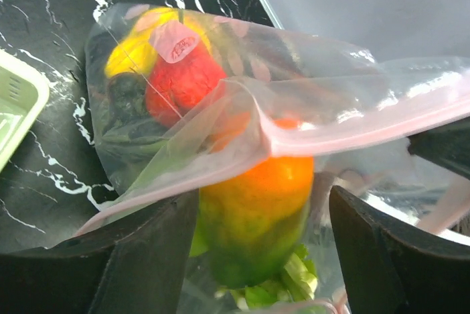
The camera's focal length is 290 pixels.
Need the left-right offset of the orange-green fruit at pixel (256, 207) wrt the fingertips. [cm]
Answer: 0.2 centimetres left.
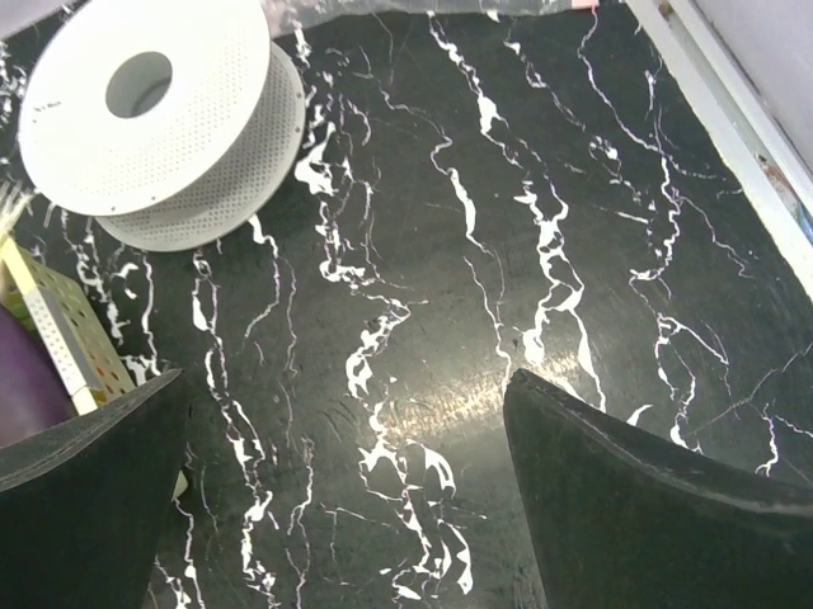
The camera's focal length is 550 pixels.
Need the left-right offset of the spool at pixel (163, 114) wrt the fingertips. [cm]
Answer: 12.0 centimetres left.
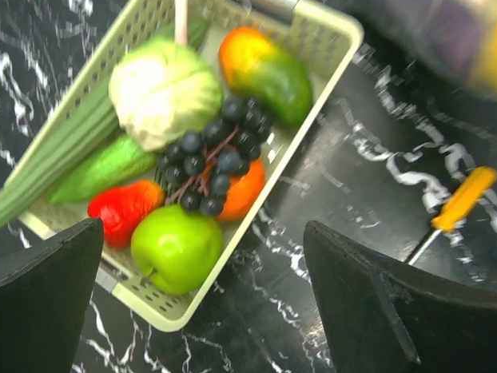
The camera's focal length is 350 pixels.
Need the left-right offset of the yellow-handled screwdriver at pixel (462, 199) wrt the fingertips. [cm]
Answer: 23.0 centimetres right.
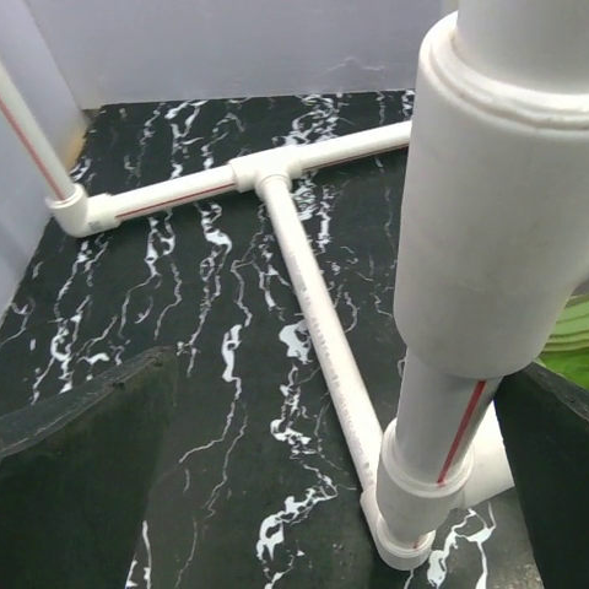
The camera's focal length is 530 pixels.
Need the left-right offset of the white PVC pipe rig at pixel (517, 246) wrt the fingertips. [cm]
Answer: 3.5 centimetres right.
